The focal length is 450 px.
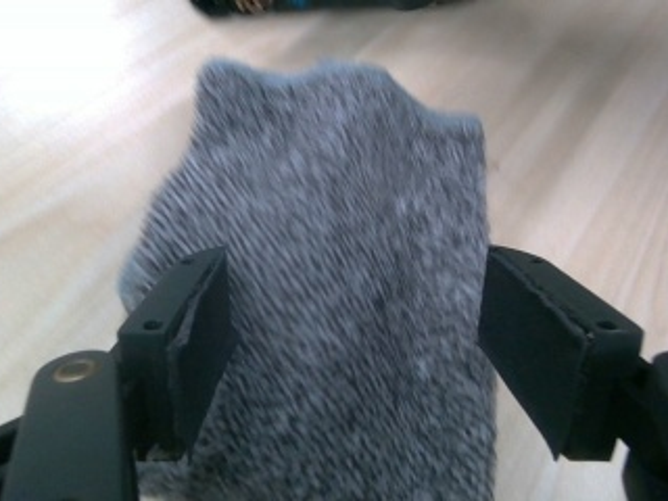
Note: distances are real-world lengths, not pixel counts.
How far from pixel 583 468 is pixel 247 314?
112 millimetres

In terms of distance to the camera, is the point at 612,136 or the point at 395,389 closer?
the point at 395,389

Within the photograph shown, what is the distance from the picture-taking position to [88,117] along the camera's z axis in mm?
171

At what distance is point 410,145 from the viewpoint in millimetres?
129

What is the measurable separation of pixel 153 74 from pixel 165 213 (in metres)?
0.111

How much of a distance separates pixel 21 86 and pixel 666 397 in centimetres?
21.9

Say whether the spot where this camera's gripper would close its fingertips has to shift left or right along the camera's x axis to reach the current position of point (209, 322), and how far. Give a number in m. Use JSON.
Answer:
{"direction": "left", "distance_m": 0.025}

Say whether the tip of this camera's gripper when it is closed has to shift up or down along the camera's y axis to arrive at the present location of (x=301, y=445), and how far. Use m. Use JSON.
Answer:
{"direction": "down", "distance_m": 0.031}

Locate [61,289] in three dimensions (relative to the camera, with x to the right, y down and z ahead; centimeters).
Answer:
(-8.7, 1.2, 14.0)

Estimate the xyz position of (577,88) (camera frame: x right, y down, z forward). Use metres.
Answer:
(0.112, -0.075, 0.215)

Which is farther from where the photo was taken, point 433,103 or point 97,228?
point 433,103

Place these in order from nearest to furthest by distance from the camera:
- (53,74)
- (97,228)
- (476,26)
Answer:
(97,228) → (53,74) → (476,26)

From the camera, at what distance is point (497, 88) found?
208 mm

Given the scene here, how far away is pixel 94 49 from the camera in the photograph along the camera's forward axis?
187 mm

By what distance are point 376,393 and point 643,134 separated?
0.189 metres

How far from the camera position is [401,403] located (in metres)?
0.097

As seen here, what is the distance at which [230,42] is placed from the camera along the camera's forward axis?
0.199 m

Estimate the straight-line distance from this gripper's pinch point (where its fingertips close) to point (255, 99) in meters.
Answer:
0.067

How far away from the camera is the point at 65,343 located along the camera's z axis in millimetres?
133

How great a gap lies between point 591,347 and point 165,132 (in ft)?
0.523

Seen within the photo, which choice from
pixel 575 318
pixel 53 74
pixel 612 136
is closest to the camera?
pixel 575 318

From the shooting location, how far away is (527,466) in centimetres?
13.6

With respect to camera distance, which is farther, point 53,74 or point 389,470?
point 53,74

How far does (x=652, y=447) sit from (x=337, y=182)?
7.8 cm

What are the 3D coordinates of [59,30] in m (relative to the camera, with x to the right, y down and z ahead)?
(-0.119, -0.096, 0.189)

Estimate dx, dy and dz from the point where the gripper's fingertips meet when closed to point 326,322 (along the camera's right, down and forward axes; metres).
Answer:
(-0.005, 0.007, -0.020)

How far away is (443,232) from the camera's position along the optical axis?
11.7 centimetres
